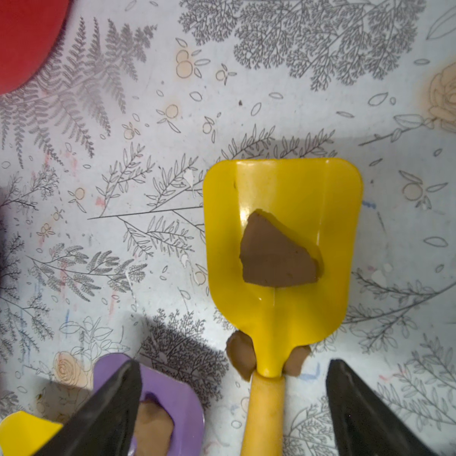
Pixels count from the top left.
Operator: How deep is the yellow trowel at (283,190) relative to the fingertips, in the gripper's pointing direction, in mm?
Robot: 53mm
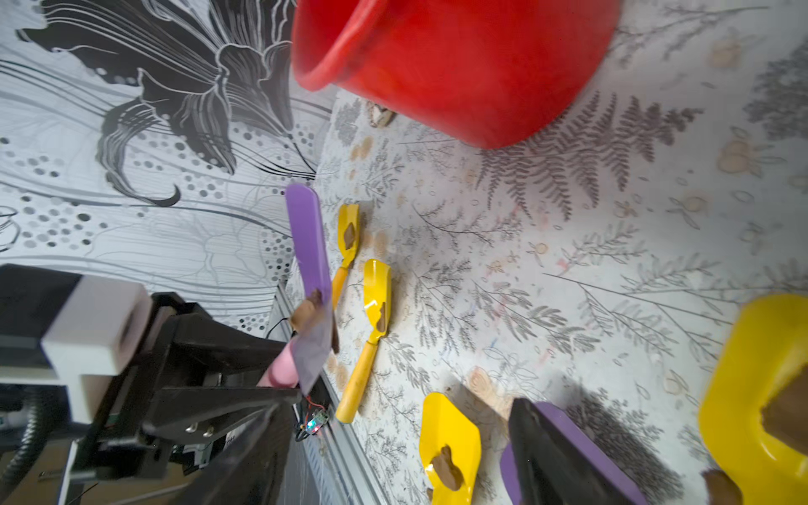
Operator: How deep is the bucket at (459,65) relative to the fingertips, in the gripper's pointing direction, in mm?
Robot: 137mm
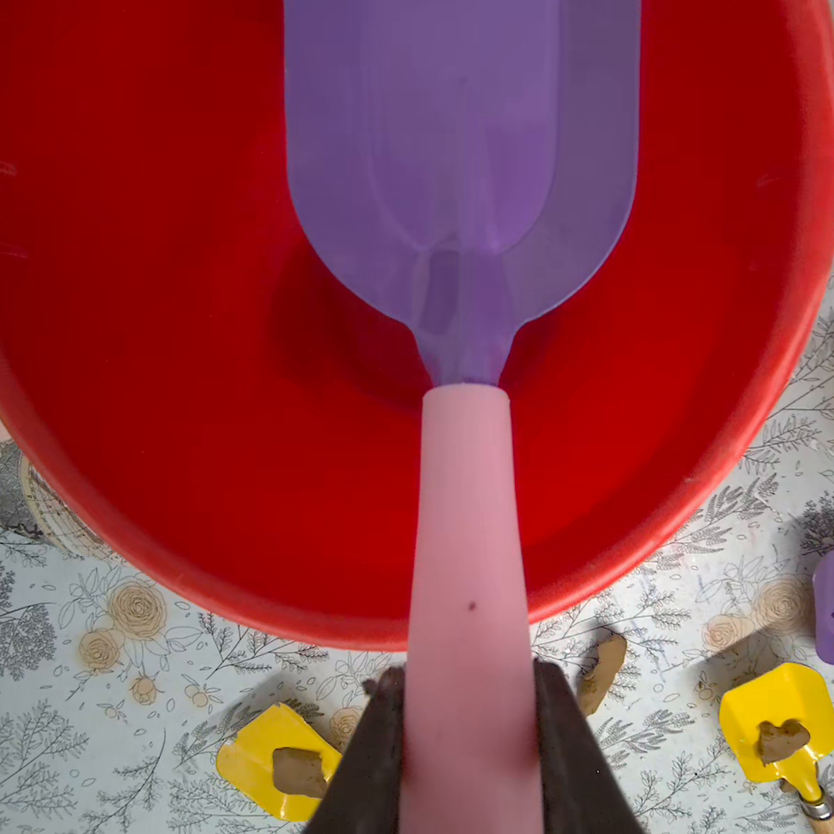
Operator: How deep is the purple hand trowel at (461,167) relative to the fingertips, in the gripper's pointing direction, in mm?
Robot: 54mm
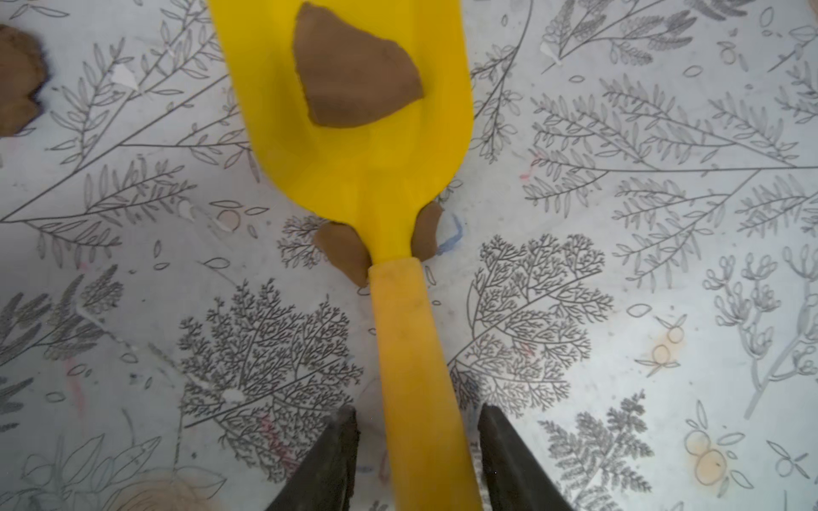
Operator: How deep is the yellow hand trowel at (353,168) relative to the fingertips, in the gripper's pointing direction, in mm?
Robot: 31mm
